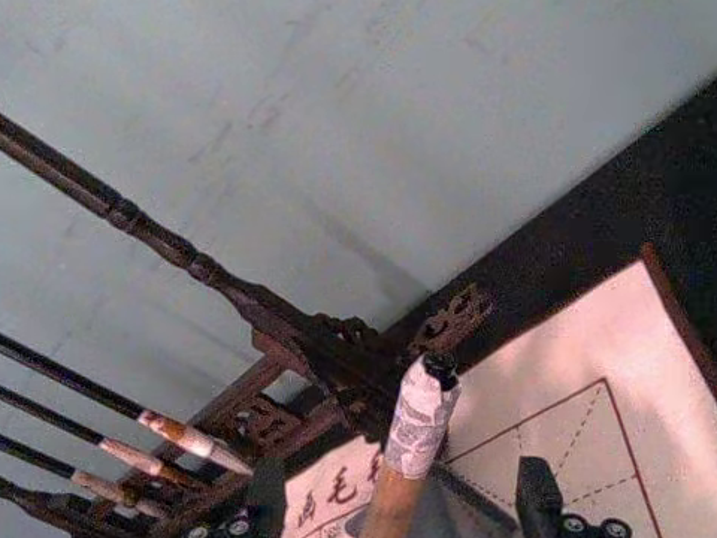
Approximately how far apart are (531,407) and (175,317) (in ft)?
0.95

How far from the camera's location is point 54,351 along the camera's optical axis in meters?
0.50

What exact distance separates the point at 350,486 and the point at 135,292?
8.63 inches

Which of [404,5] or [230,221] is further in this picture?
[230,221]

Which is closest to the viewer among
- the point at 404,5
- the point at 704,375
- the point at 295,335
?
the point at 704,375

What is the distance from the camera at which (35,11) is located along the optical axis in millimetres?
324

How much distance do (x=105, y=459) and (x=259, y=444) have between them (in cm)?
32.1

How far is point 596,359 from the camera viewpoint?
275mm

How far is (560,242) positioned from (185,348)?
12.13 inches

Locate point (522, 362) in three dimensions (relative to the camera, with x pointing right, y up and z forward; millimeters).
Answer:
(88, -50, 313)

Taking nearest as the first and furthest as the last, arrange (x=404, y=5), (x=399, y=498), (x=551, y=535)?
1. (x=551, y=535)
2. (x=399, y=498)
3. (x=404, y=5)

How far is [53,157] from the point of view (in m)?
0.24

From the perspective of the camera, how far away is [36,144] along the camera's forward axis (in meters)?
0.24

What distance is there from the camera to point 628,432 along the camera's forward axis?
0.787 feet

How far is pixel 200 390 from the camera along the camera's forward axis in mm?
522

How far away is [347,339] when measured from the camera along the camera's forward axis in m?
0.32

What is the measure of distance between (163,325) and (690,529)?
387 millimetres

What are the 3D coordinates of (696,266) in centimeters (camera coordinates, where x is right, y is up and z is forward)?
(15.5, 0.1, 26.3)

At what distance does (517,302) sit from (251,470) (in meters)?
0.19

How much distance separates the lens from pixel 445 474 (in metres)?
0.24

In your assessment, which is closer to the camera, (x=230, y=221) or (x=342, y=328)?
(x=342, y=328)

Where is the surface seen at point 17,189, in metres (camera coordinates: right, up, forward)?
(-0.226, 0.053, 0.395)

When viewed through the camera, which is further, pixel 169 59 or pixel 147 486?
pixel 147 486
